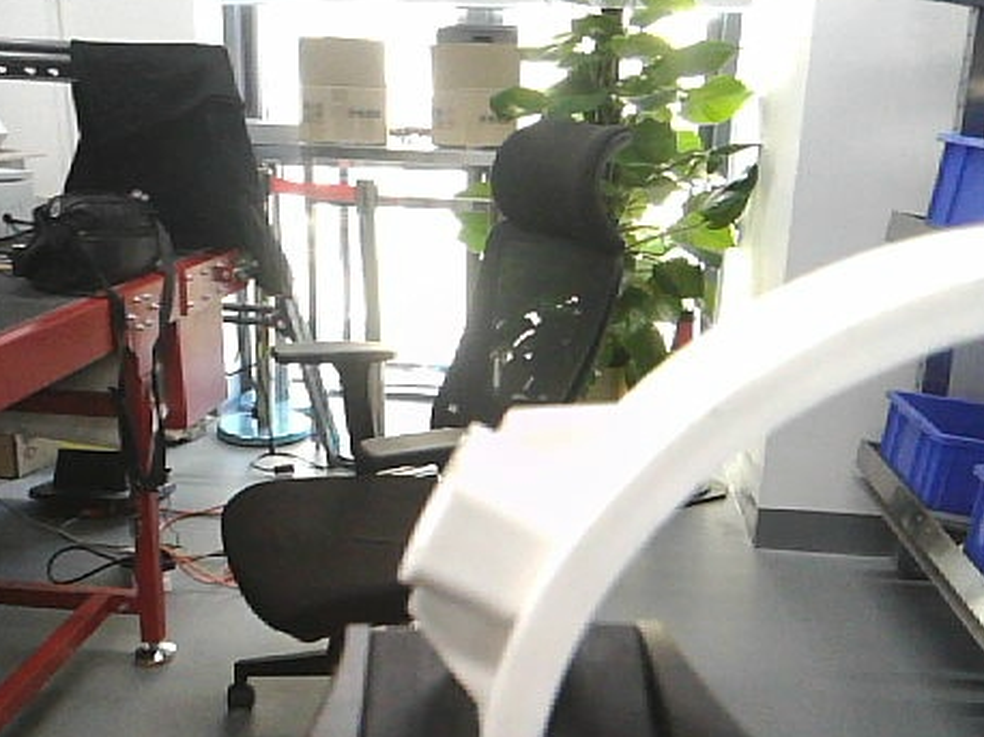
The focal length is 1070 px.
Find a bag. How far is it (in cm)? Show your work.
Position in the image: (89, 243)
Edges: (26, 243), (162, 243)
Span in the image = 162 − 26 = 136 px
Physical span ≈ 25.1 cm
Distance = focal length × physical span ÷ span in the image = 1070 × 25.1 ÷ 136 = 197.5 cm
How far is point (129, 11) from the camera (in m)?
3.282
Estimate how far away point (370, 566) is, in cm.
170.4
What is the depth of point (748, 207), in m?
2.965
